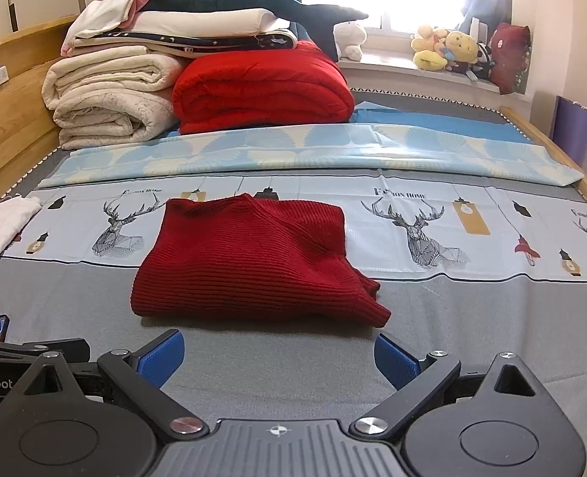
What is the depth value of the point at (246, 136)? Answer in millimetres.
907 millimeters
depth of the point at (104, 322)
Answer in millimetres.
419 millimeters
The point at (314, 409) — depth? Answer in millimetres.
322 millimeters
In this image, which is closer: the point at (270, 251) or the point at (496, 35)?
the point at (270, 251)
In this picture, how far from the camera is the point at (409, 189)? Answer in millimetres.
674 millimeters
